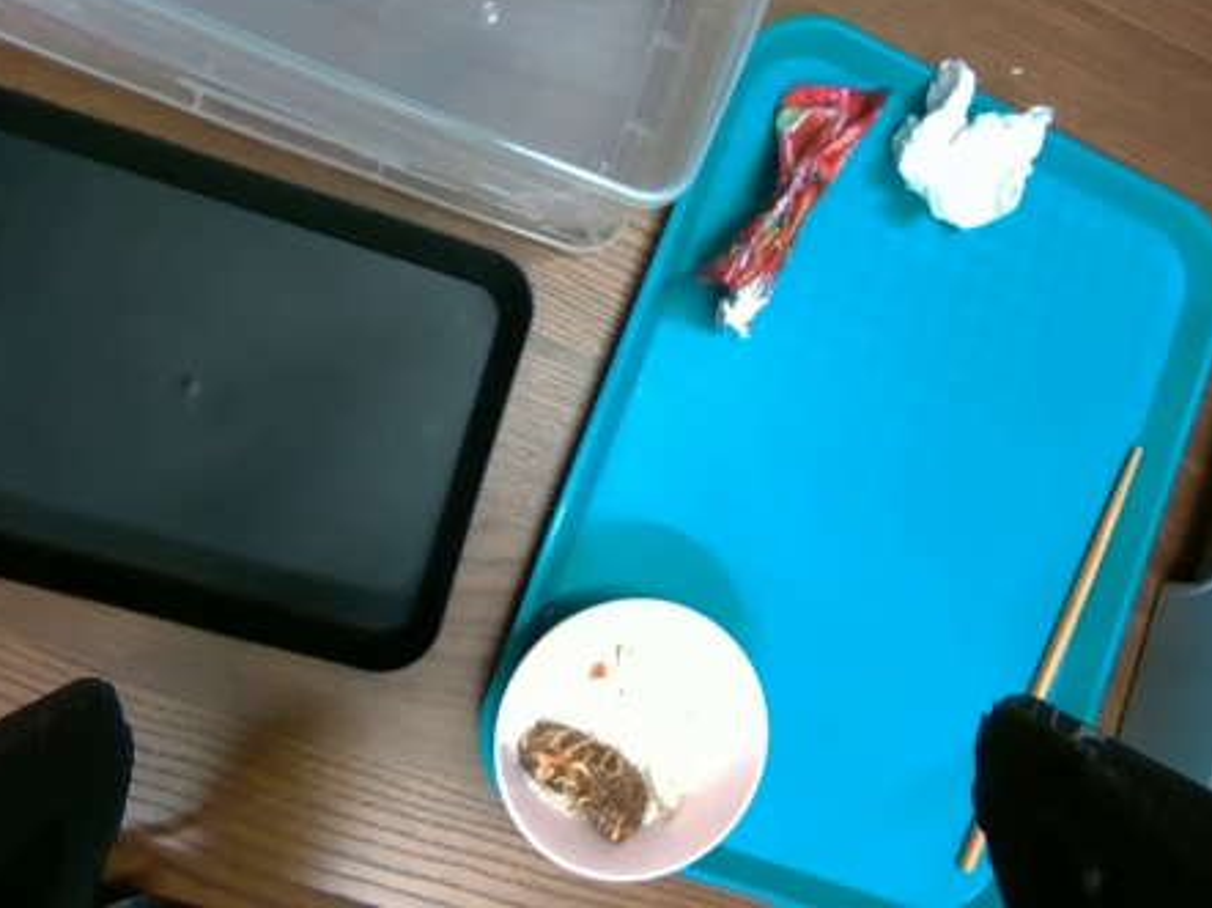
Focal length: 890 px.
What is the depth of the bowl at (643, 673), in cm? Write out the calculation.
True span: about 12.1 cm
Edge pixels: (494, 740), (766, 740)
Apparent span = 766 - 494 = 272 px
Distance = focal length * true span / apparent span = 890 * 12.1 / 272 = 39.6 cm
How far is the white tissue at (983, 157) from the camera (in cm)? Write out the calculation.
True span: about 6.6 cm
Edge pixels: (908, 118), (1025, 180)
Apparent span = sqrt((1025 - 908)^2 + (180 - 118)^2) = 132 px
Distance = focal length * true span / apparent span = 890 * 6.6 / 132 = 44.5 cm
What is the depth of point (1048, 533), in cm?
46.9
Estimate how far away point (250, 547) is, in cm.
39.6
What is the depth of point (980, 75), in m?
0.47
